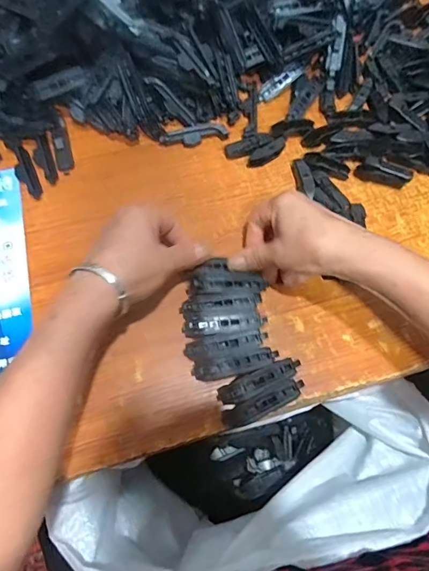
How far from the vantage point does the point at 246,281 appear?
401 mm

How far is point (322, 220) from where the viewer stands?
0.34m

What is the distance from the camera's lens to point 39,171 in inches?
17.48

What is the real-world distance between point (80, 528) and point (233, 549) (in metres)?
0.14

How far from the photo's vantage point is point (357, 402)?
1.501 ft

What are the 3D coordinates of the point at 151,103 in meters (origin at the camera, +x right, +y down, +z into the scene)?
(-0.069, -0.199, 0.457)

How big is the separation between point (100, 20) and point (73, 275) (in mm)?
263

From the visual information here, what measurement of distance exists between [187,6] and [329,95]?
18.4 cm

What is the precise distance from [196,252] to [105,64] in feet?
0.74

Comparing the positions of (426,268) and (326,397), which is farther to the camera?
(326,397)

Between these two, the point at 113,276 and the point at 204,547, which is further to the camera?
the point at 204,547

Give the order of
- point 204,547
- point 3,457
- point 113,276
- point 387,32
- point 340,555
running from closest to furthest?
1. point 3,457
2. point 113,276
3. point 340,555
4. point 204,547
5. point 387,32

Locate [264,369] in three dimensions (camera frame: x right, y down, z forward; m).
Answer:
(0.045, 0.075, 0.373)

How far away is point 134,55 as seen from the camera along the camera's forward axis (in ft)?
1.42

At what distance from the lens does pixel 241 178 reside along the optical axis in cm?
45.7

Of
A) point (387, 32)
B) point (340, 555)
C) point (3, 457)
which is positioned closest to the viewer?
point (3, 457)

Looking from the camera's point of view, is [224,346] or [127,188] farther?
[127,188]

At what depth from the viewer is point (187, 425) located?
14.66 inches

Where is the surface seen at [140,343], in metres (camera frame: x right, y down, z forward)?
(-0.069, 0.054, 0.391)

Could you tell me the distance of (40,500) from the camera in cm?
26.2

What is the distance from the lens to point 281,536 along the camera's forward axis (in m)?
0.37

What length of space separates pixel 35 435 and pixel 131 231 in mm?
162

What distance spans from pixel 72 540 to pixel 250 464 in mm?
206
